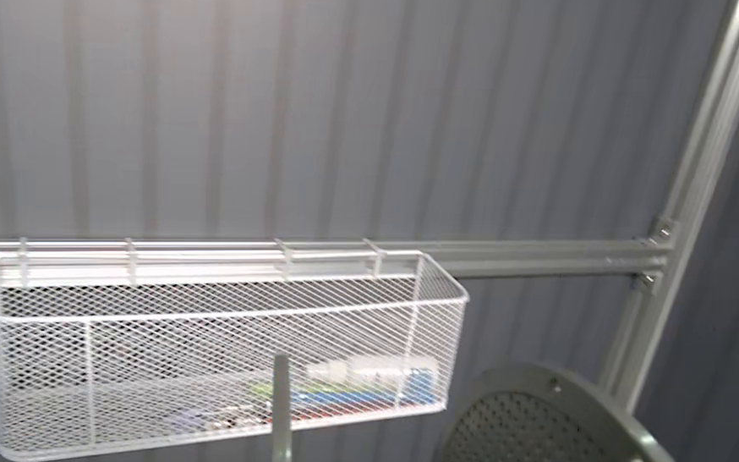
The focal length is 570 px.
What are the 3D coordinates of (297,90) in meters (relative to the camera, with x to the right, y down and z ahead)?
(-0.068, -0.112, 0.524)

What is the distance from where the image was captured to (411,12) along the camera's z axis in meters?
0.559

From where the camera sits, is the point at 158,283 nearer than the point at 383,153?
Yes

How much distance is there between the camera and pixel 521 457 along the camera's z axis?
0.139 metres

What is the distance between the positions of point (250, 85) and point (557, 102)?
340 millimetres

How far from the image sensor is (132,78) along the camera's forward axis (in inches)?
17.90

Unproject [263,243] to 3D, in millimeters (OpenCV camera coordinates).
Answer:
(-103, 12, 539)

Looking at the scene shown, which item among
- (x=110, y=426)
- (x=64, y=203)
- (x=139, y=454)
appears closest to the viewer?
(x=110, y=426)

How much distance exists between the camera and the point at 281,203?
544 mm

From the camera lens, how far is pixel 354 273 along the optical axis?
572mm

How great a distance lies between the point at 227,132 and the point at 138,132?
7.6cm

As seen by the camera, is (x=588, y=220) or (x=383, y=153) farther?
(x=588, y=220)

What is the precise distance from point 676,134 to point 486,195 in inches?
10.59

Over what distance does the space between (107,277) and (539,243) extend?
482mm

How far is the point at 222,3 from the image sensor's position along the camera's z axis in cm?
47.6

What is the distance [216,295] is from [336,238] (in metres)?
0.138

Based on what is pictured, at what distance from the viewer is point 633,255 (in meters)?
0.767

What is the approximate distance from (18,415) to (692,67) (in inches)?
30.46

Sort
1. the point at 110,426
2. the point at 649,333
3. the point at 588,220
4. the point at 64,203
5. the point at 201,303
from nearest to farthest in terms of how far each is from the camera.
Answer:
the point at 110,426, the point at 64,203, the point at 201,303, the point at 588,220, the point at 649,333

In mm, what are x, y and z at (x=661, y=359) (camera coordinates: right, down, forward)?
(381, 166, 813)

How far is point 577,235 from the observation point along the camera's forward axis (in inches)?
29.35

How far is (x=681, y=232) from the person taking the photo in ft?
2.579

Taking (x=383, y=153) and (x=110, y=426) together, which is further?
(x=383, y=153)
